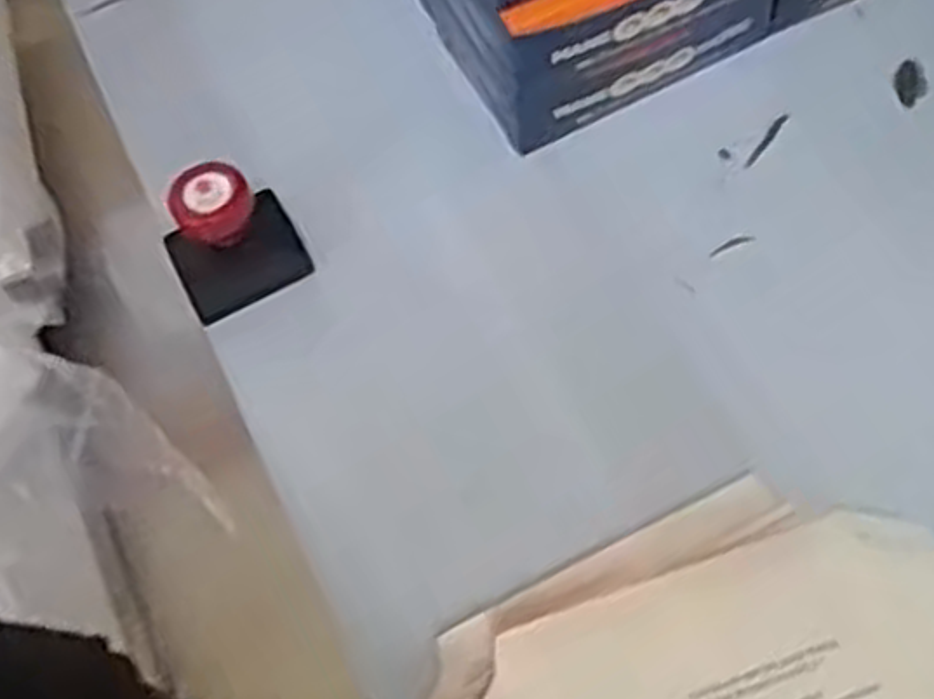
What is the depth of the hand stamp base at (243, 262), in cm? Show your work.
Edges: (181, 284), (296, 228)
Real size: about 7.0 cm
Size in the image = sqrt((296 - 181)^2 + (284 - 228)^2) = 128 px
Focal length: about 1220 px
Depth = focal length * real size / size in the image = 1220 * 7.0 / 128 = 66.7 cm
